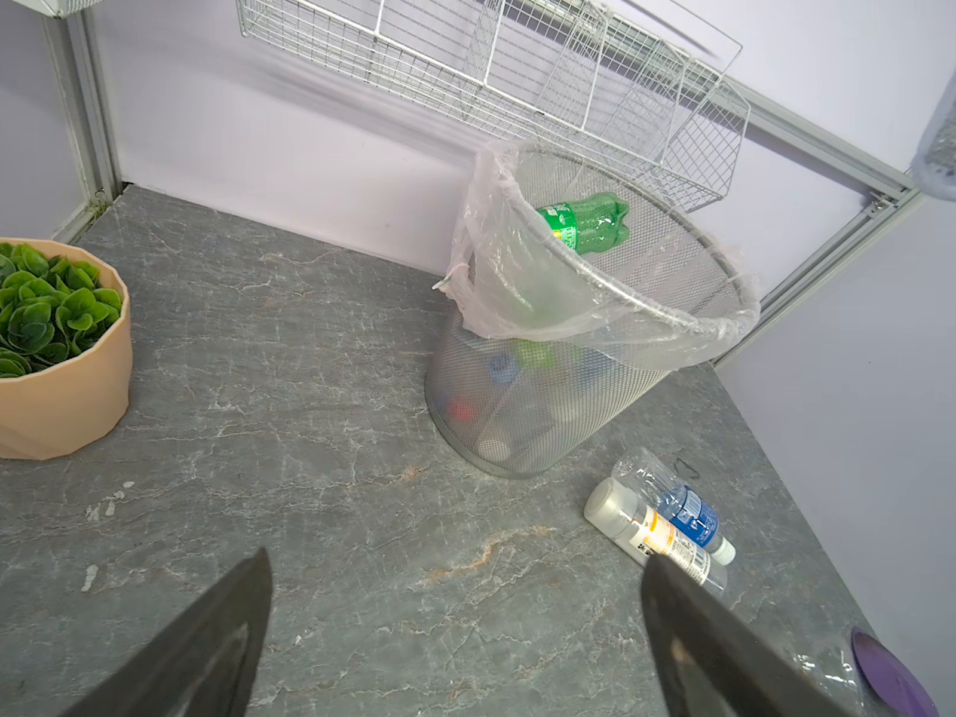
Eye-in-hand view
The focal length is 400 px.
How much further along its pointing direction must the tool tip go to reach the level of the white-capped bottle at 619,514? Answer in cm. 27.4 centimetres
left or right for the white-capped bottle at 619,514 Right
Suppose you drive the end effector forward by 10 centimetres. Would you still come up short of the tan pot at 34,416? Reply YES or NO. YES
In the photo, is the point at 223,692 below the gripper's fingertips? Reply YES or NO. YES
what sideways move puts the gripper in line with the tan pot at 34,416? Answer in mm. 290 millimetres to the left
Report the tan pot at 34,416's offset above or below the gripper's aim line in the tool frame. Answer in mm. 78 millimetres down
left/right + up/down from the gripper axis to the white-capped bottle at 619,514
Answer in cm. 20.4 centimetres to the right, 27.5 centimetres down
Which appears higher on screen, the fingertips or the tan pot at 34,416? The tan pot at 34,416
